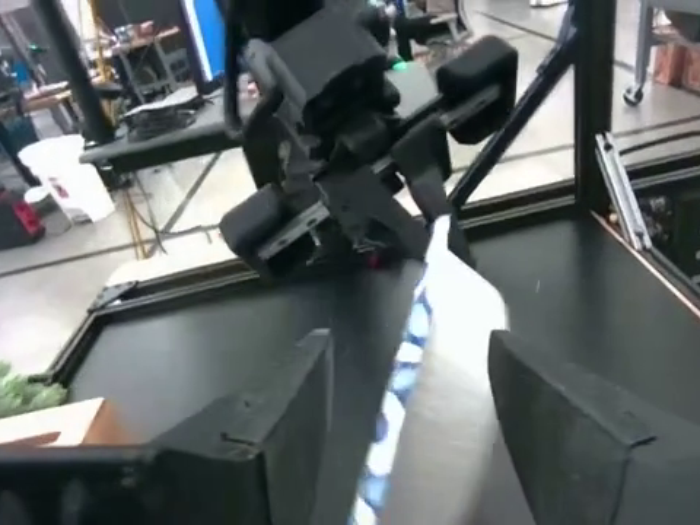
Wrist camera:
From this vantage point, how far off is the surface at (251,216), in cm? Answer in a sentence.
The surface at (251,216) appears at a camera distance of 25.8cm.
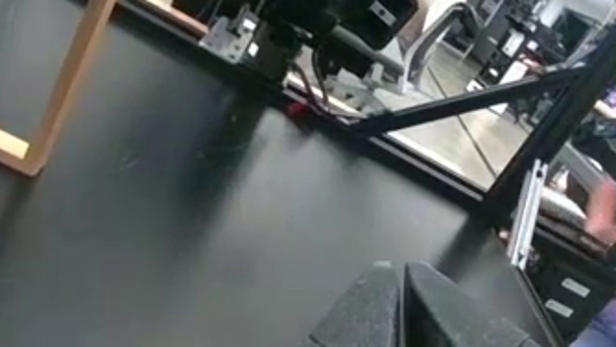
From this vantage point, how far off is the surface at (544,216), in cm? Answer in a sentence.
The surface at (544,216) appears at a camera distance of 84.8cm.
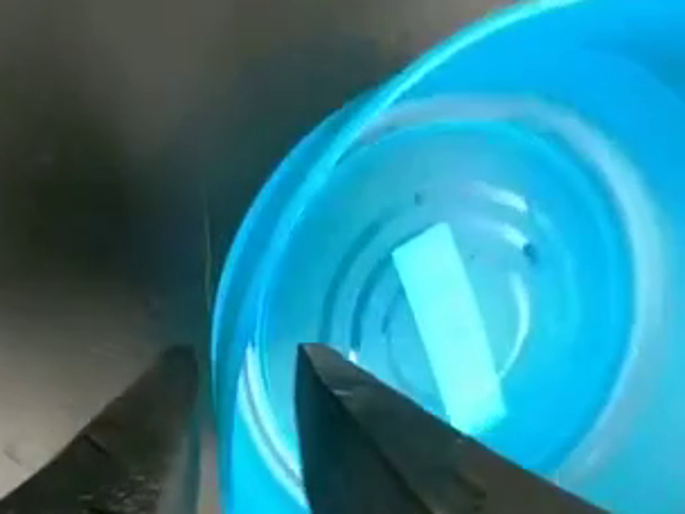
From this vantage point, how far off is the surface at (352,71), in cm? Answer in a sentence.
The surface at (352,71) appears at a camera distance of 14.2cm.
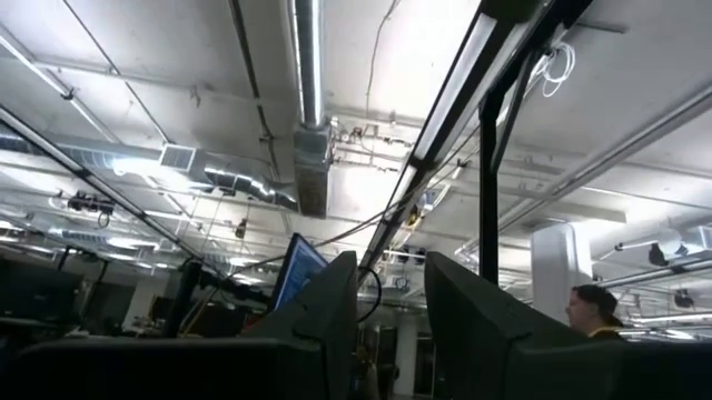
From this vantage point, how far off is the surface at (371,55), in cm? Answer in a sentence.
The surface at (371,55) appears at a camera distance of 215.0cm.
